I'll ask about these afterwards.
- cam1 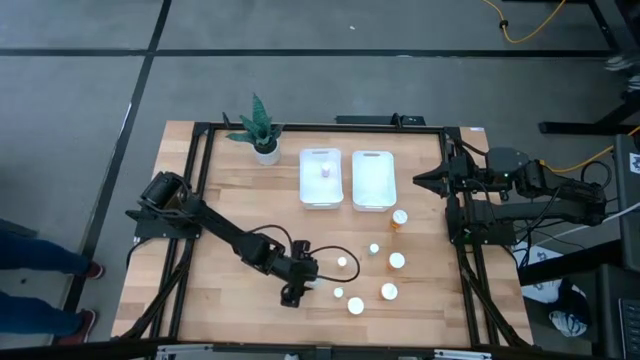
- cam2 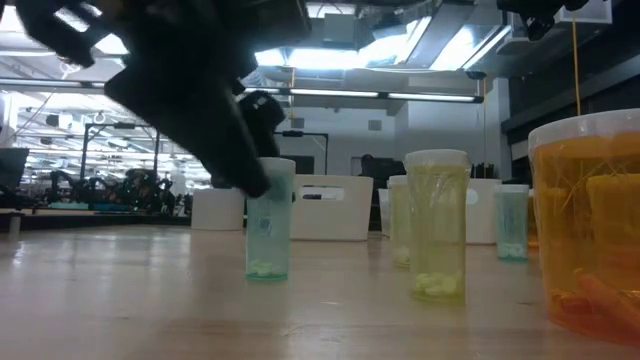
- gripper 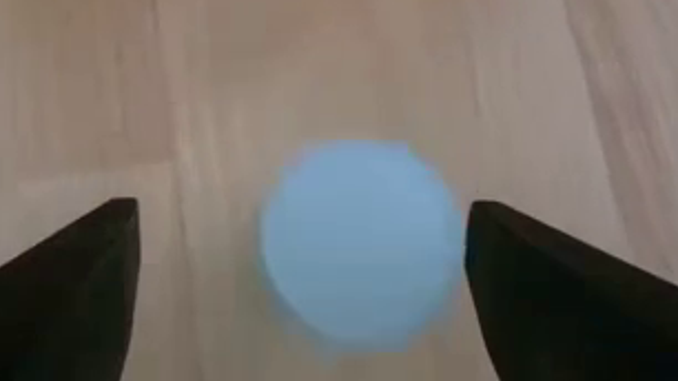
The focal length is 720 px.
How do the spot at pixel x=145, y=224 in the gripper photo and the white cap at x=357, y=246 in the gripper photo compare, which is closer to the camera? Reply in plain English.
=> Of the spot at pixel x=145, y=224 in the gripper photo and the white cap at x=357, y=246 in the gripper photo, the one in front from the camera's view is the white cap at x=357, y=246 in the gripper photo.
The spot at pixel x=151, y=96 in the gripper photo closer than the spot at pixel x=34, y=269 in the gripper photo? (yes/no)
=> No.
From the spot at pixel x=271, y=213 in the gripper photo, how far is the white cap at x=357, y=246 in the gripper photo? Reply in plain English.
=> The straight-line distance between the spot at pixel x=271, y=213 in the gripper photo and the white cap at x=357, y=246 in the gripper photo is 1.2 cm.
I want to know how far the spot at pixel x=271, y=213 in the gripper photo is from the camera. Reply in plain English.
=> The spot at pixel x=271, y=213 in the gripper photo has a depth from the camera of 9.1 cm.
